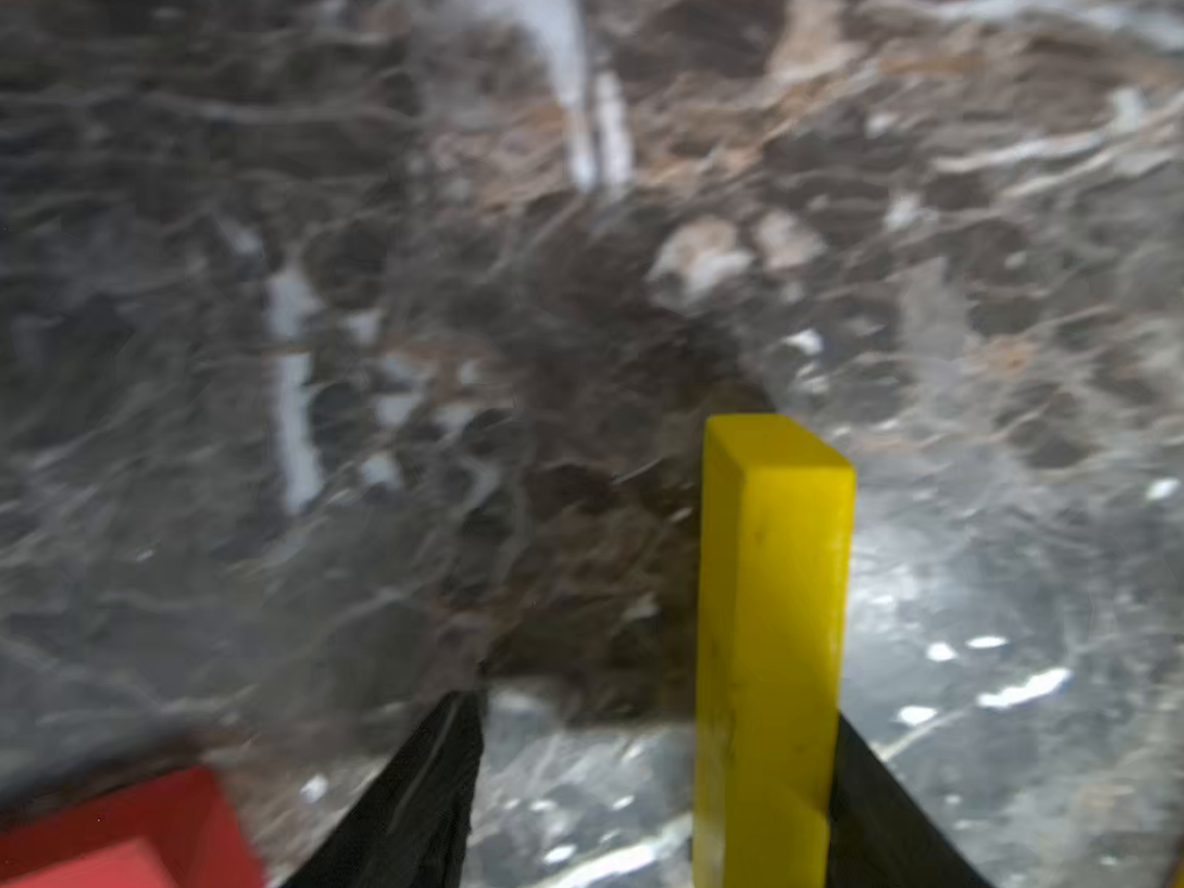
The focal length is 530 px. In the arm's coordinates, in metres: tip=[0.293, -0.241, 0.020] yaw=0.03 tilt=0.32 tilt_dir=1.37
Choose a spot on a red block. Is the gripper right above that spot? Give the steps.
Red block: pixel (153, 839)
Going straight down, the gripper lands at: (623, 702)
Gap right in the image ≈ -0.077 m
Gap up in the image ≈ -0.013 m
Image right, in the arm's axes = (cos(yaw), sin(yaw)) = (cos(0.03), sin(0.03)) = (1.000, 0.030)
Image up, in the arm's axes = (-sin(yaw), cos(yaw)) = (-0.030, 1.000)
Move = gap right × image right + gap up × image up = -0.077 × (1.000, 0.030) + (-0.013) × (-0.030, 1.000) = (-0.077, -0.015) m
Target = tip + move = (0.293, -0.241) + (-0.077, -0.015) = (0.216, -0.256) m
Distance to move = √((-0.077)² + (-0.015)²) = 0.078 m
Lined up (within 0.02 m)? 0.078 ≥ 0.02, so no
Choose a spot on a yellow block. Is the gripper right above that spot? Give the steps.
Yellow block: pixel (780, 483)
Going straight down, the gripper lands at: (623, 702)
Gap right in the image ≈ 0.017 m
Gap up in the image ≈ 0.046 m
Image right, in the arm's axes = (cos(yaw), sin(yaw)) = (cos(0.03), sin(0.03)) = (1.000, 0.030)
Image up, in the arm's axes = (-sin(yaw), cos(yaw)) = (-0.030, 1.000)
Move = gap right × image right + gap up × image up = 0.017 × (1.000, 0.030) + 0.046 × (-0.030, 1.000) = (0.016, 0.047) m
Target = tip + move = (0.293, -0.241) + (0.016, 0.047) = (0.309, -0.194) m
Distance to move = √(0.016² + 0.047²) = 0.050 m
Lined up (within 0.02 m)? 0.050 ≥ 0.02, so no
